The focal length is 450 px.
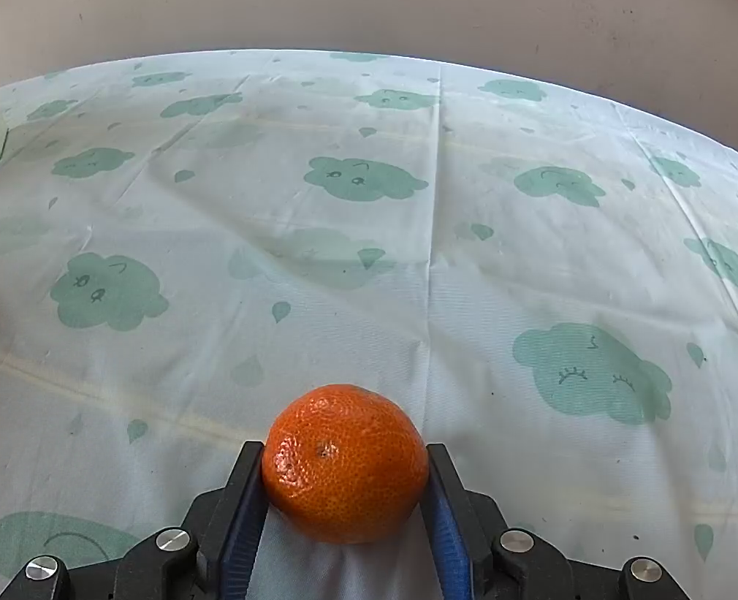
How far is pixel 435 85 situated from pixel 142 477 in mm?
367

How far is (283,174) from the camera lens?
23.6 cm

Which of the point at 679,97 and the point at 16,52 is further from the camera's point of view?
the point at 16,52

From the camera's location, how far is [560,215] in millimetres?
225

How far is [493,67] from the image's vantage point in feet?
1.947

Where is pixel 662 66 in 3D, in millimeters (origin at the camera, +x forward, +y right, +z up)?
(513, 451, 366)

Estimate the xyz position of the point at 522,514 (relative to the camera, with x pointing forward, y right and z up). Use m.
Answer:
(0.114, 0.045, -0.061)

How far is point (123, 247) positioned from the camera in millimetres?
189

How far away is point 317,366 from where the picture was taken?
148 millimetres

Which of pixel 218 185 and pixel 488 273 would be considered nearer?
pixel 488 273

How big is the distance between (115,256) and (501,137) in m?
0.252

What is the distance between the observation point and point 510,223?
0.705ft

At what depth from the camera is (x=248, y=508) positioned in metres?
0.085

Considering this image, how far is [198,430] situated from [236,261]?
79 millimetres

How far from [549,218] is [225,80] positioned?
0.990ft

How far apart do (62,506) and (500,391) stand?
0.485 ft

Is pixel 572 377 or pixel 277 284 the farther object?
pixel 277 284

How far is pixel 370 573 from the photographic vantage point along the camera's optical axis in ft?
0.333

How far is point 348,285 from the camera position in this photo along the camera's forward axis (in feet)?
0.577

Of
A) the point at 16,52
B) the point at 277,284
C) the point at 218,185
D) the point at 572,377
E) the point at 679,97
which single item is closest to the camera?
the point at 572,377

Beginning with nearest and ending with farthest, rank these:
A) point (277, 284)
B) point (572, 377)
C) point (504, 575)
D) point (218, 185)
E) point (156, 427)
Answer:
1. point (504, 575)
2. point (156, 427)
3. point (572, 377)
4. point (277, 284)
5. point (218, 185)

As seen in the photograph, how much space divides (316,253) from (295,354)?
0.054 meters

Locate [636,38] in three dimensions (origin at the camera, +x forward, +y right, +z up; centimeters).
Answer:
(50.0, 40.0, 39.7)
